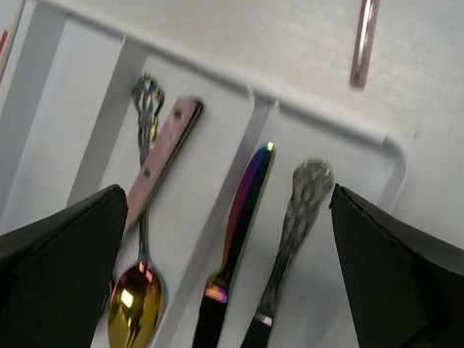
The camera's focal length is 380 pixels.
The Euclidean distance from the gripper fingertips to the pink-handled fork at pixel x=368, y=10 is 16.6cm.
The fingertips would draw level with the iridescent knife at pixel x=239, y=235 after a forward move of 4.3cm.
The distance from the fingertips to the gold-bowled spoon at pixel x=137, y=303 is 16.0cm.
The Euclidean distance from the gripper fingertips to the silver knife at pixel x=288, y=244 is 12.4cm.
The Euclidean distance from the gripper fingertips to the pink-handled spoon at pixel x=161, y=156 is 11.8cm.
